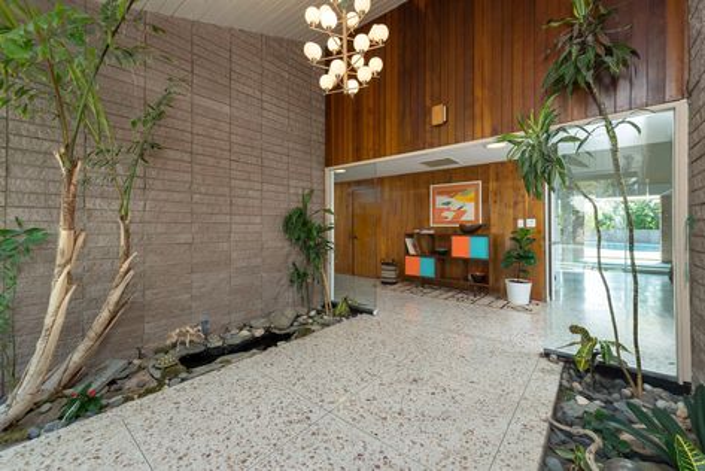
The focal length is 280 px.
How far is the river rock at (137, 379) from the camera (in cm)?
220.7
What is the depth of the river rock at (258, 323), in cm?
336.1
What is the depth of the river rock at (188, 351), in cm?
272.8
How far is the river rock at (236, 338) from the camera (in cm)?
307.7
